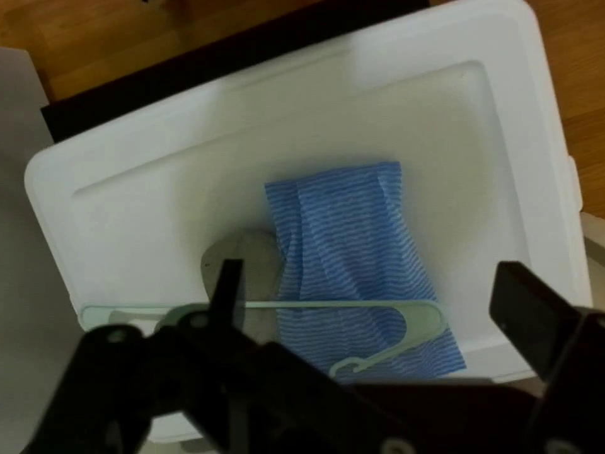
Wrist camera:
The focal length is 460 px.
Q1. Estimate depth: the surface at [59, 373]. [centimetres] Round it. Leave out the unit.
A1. 89

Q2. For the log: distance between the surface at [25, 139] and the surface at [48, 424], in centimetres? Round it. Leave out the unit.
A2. 108

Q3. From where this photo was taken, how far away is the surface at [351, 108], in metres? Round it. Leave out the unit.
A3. 0.47

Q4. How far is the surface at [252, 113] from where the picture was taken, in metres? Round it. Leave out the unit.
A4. 0.48

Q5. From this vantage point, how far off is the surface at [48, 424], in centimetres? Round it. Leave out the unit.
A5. 8

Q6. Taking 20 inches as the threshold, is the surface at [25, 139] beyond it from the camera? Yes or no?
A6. yes

